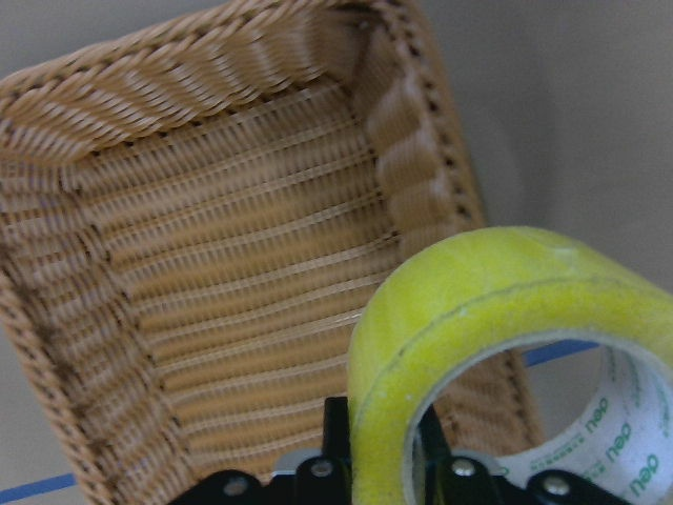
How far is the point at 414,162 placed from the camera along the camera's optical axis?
23.6cm

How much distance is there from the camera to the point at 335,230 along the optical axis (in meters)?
0.291

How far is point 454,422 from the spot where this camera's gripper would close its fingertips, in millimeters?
135

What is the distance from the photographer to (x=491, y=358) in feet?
0.758

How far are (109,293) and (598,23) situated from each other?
0.324 m

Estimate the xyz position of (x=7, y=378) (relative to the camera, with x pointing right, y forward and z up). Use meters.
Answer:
(-0.223, 0.327, -0.083)

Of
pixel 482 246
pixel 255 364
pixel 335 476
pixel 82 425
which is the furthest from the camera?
pixel 255 364

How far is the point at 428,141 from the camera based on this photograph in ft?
0.712

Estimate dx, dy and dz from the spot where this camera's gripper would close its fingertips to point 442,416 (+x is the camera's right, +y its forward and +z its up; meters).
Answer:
(0.047, 0.122, -0.036)

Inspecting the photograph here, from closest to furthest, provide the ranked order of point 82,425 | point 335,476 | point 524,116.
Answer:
point 335,476 → point 82,425 → point 524,116

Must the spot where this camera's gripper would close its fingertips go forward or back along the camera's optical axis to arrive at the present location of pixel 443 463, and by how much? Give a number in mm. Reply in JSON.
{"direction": "back", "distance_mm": 45}

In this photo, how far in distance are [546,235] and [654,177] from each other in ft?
0.671

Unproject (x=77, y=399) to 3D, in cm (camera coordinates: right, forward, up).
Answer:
(-14.1, 26.2, -7.8)

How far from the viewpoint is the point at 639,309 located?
113mm

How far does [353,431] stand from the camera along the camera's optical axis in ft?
0.420

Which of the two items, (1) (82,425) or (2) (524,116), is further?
(2) (524,116)

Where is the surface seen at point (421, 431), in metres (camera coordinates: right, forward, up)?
(0.022, 0.133, -0.049)

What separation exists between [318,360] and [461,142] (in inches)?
6.35

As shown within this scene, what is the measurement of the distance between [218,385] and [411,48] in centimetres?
22.8

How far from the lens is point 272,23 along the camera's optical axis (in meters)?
0.208

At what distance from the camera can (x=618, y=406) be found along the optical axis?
16.2 cm

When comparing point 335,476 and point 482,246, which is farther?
point 482,246

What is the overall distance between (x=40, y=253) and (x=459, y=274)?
238mm

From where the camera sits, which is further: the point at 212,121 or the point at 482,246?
the point at 212,121

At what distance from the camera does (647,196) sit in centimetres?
29.2

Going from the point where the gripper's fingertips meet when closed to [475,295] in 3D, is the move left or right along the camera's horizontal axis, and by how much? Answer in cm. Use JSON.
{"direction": "right", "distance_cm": 2.0}

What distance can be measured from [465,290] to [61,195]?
25.6cm
